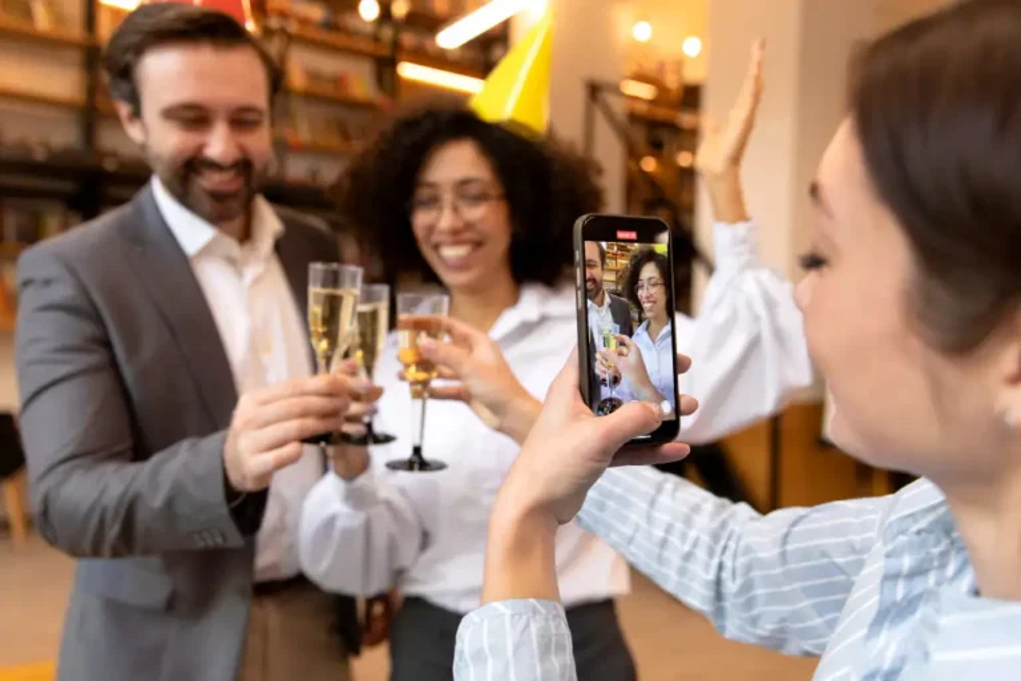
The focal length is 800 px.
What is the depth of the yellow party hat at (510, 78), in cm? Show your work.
Endpoints: (548, 10), (542, 133)
Real span: about 25.6 cm
Span in the image = sqrt((548 - 542)^2 + (133 - 10)^2) = 123 px
Depth = focal length * real span / span in the image = 800 * 25.6 / 123 = 166.5 cm
